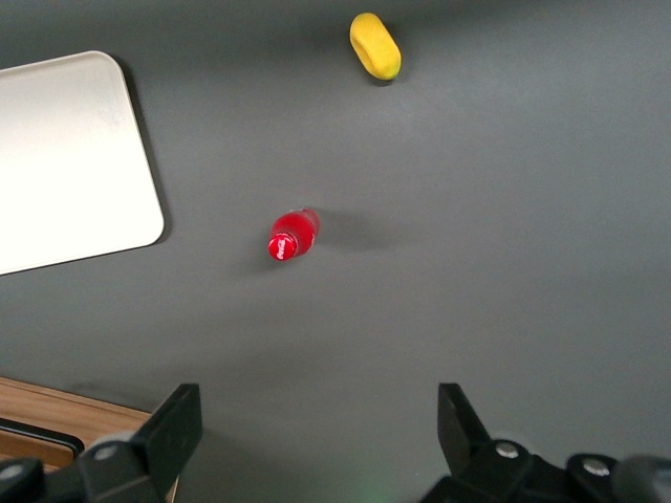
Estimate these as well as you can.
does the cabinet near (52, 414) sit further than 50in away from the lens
No.

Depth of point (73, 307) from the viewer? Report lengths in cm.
61.8cm.

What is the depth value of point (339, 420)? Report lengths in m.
0.657m.

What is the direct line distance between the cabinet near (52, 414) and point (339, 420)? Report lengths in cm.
43.1cm.

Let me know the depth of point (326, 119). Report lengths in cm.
56.4cm.

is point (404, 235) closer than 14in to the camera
No.

